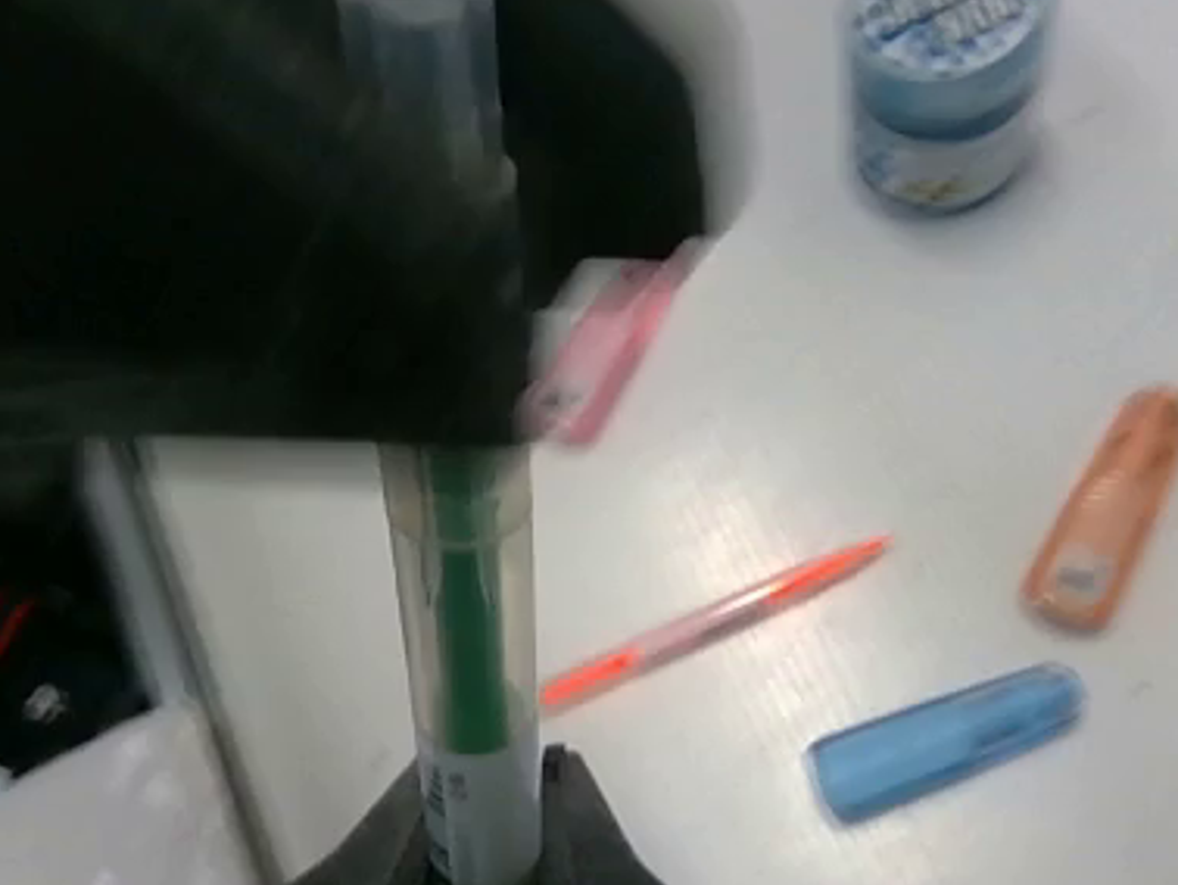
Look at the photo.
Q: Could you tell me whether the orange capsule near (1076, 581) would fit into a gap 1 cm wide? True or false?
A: False.
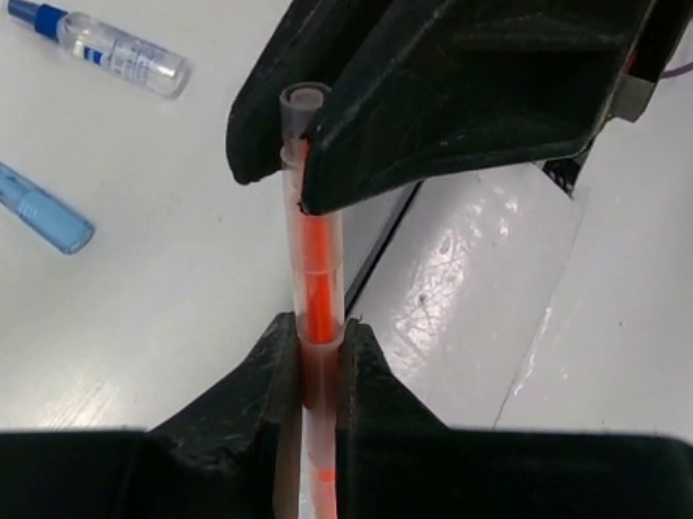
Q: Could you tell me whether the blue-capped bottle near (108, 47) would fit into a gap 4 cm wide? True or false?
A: True.
